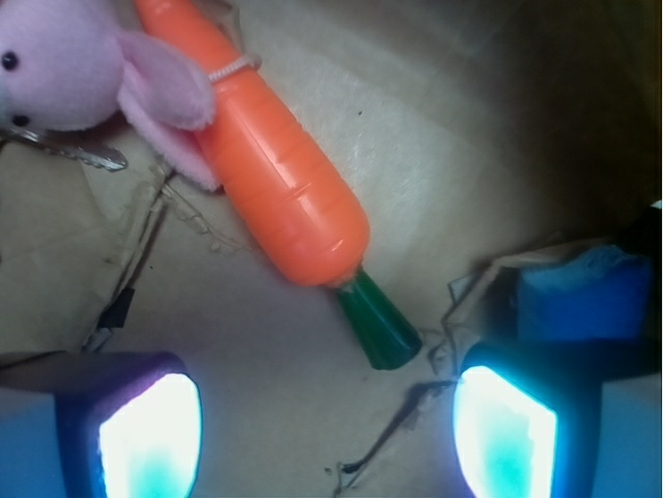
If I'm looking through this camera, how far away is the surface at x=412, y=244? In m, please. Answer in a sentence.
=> By my estimate, the surface at x=412, y=244 is 0.117 metres from the camera.
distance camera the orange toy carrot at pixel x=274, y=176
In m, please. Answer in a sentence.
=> From where the picture was taken, the orange toy carrot at pixel x=274, y=176 is about 0.089 metres away.
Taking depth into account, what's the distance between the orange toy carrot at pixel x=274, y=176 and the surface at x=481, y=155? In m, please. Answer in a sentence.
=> The distance of the orange toy carrot at pixel x=274, y=176 from the surface at x=481, y=155 is about 0.074 metres.
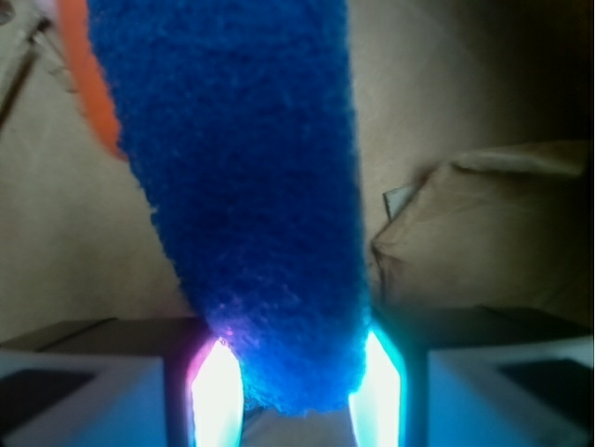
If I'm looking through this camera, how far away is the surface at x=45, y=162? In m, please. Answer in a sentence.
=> By my estimate, the surface at x=45, y=162 is 0.074 metres from the camera.
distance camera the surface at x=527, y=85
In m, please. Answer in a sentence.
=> From where the picture was taken, the surface at x=527, y=85 is about 0.082 metres away.
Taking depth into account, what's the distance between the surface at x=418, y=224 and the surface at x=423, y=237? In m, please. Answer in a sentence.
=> The distance of the surface at x=418, y=224 from the surface at x=423, y=237 is about 0.004 metres.
